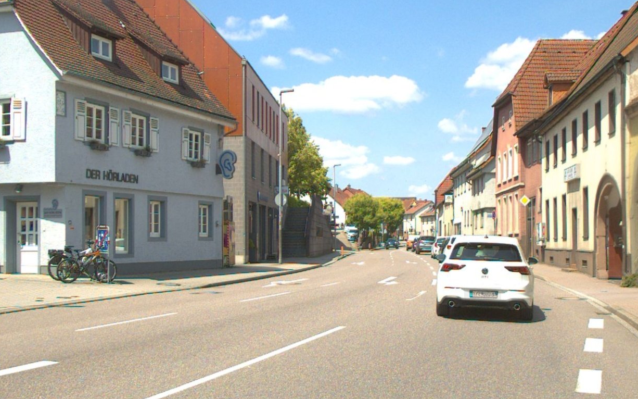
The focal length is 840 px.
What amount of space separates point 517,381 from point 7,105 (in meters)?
20.9

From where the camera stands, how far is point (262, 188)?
154 ft

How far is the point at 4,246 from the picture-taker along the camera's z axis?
1019 inches

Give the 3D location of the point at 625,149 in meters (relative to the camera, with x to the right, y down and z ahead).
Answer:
(8.77, -1.36, 24.11)

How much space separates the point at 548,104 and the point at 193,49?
1826cm

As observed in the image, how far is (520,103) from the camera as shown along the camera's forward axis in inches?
1944

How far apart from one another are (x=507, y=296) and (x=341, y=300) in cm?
509

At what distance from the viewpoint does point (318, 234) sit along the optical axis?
66.4 m

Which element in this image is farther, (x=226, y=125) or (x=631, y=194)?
(x=226, y=125)

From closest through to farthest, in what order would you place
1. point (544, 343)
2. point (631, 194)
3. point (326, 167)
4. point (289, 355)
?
point (289, 355) → point (544, 343) → point (631, 194) → point (326, 167)

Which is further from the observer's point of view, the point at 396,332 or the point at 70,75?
the point at 70,75

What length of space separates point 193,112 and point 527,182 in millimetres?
22514

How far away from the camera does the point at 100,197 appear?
2673 cm

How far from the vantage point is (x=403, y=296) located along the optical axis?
20.1 m

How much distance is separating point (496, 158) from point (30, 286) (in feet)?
129

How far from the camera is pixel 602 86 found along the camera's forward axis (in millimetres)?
27203

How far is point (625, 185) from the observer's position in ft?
78.9

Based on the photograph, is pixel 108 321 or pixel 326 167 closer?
pixel 108 321

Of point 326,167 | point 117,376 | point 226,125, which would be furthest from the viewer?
point 326,167

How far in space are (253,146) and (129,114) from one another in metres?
16.5

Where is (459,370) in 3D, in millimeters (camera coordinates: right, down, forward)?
(1580, 1833, 9400)

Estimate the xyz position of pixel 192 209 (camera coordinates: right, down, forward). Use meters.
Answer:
(-4.84, 0.35, 32.02)

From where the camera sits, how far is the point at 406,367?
31.4 ft
